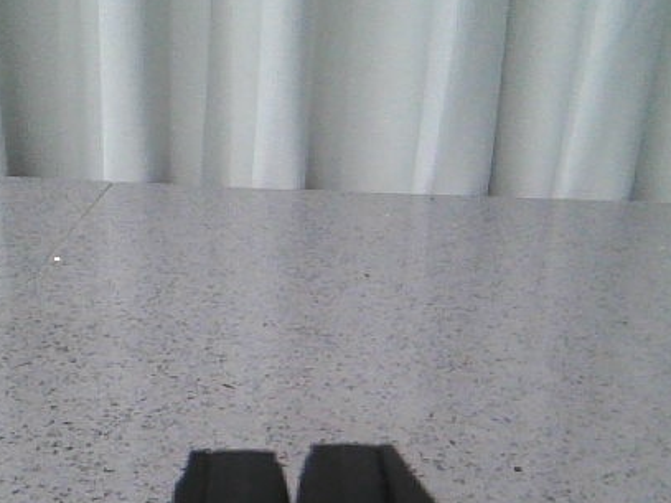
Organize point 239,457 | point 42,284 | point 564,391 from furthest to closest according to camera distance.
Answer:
point 42,284, point 564,391, point 239,457

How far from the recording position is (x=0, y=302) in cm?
43.0

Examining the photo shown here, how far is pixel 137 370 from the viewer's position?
14.48 inches

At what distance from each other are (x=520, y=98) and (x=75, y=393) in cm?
48.1

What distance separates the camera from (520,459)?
0.32 metres

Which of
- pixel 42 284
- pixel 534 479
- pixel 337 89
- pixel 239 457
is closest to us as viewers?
pixel 239 457

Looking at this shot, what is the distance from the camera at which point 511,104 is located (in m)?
0.70

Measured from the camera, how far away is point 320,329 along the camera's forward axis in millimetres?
424

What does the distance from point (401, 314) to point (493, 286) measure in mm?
80

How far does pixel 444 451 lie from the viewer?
323 mm

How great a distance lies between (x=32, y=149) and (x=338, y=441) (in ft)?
1.58

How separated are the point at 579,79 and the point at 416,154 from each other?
142mm

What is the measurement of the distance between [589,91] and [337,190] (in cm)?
22.0

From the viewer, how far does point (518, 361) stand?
0.40 metres

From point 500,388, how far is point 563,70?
1.290 feet

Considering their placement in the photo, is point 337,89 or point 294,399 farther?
point 337,89

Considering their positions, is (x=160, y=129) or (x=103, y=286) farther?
(x=160, y=129)

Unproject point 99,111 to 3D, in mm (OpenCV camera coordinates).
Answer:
(-199, -118, 681)

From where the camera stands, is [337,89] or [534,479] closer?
[534,479]

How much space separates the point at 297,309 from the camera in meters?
0.45

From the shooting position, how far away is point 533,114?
702 millimetres

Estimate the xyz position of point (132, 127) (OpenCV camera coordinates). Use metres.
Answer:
(-0.172, -0.105, 0.684)

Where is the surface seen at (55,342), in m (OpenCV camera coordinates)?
(-0.138, 0.044, 0.389)
